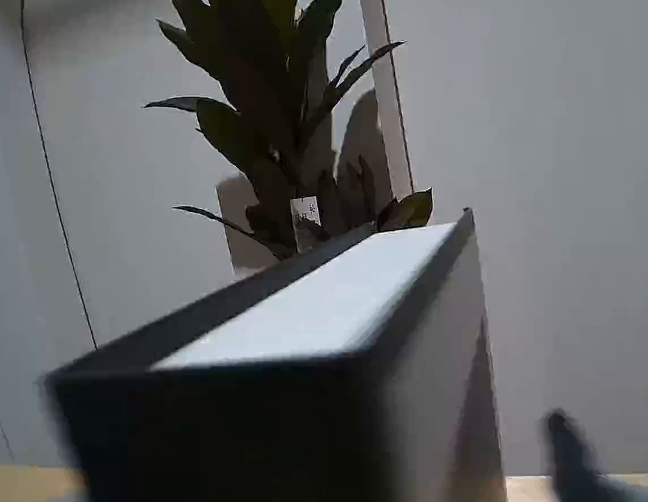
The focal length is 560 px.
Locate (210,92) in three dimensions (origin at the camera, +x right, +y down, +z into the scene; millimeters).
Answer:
(-342, -475, 1708)

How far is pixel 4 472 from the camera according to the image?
2.414 feet

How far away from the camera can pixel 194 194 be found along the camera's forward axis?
1791 mm

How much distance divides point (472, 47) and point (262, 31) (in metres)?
0.595

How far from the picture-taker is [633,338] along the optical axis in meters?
1.363

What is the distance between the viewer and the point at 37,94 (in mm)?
1988

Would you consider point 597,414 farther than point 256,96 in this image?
Yes

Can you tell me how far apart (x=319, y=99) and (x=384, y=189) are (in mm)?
267

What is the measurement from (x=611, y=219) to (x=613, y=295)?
0.666 feet

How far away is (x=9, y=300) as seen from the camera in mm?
1941

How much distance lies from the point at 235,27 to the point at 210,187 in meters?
0.716

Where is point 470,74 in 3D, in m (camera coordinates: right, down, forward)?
(0.377, -0.467, 1.439)

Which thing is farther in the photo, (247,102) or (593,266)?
(593,266)

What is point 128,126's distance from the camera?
185.5 cm

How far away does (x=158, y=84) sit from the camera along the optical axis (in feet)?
5.860

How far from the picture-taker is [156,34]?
5.784ft

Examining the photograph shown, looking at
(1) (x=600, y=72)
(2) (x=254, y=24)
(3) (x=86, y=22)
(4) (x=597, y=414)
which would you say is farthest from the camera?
(3) (x=86, y=22)

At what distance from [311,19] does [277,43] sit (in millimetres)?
87

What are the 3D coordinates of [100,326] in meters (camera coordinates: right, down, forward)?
(-0.829, 0.270, 2.053)

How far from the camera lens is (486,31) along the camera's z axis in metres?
1.408

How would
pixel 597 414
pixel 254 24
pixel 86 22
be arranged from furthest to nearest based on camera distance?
pixel 86 22
pixel 597 414
pixel 254 24

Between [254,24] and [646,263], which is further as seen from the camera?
[646,263]

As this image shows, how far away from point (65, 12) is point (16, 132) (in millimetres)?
432
